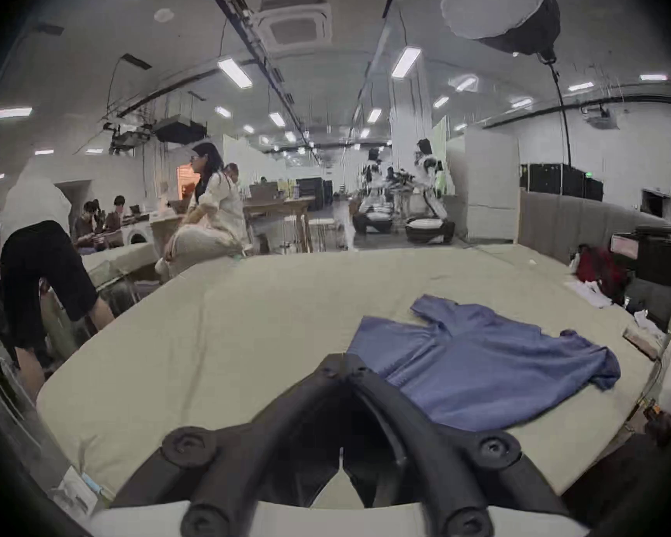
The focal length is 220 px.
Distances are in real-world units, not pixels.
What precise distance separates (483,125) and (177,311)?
9.555m

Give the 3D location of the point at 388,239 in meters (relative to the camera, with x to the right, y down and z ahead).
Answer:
(0.832, -0.444, 3.361)

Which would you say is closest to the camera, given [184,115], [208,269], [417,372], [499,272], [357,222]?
[417,372]

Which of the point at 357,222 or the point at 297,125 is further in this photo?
the point at 297,125

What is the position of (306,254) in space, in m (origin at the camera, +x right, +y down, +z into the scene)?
(-0.146, -0.070, 1.121)

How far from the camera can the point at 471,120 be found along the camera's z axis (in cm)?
576.2

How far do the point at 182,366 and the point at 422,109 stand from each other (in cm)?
674.1

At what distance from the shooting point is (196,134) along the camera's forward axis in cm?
502.9

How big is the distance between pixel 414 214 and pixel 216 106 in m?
7.110

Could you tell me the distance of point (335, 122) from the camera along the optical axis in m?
6.925

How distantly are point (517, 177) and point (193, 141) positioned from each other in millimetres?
8309

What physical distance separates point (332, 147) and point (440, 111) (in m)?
4.056

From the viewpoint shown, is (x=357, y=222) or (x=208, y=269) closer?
(x=208, y=269)

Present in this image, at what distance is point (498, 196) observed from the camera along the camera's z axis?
2.637 metres

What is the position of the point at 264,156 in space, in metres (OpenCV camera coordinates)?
(-2.602, -4.080, 7.133)

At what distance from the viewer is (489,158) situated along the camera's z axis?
8.085ft

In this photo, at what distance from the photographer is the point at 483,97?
4891 mm

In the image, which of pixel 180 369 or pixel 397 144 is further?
pixel 397 144

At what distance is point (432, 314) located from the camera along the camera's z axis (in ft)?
1.678

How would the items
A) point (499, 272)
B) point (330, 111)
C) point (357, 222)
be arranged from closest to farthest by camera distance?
1. point (499, 272)
2. point (357, 222)
3. point (330, 111)

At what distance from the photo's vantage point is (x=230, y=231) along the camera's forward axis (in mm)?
1295

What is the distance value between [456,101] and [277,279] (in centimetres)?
864.0

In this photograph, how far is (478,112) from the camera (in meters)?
5.577
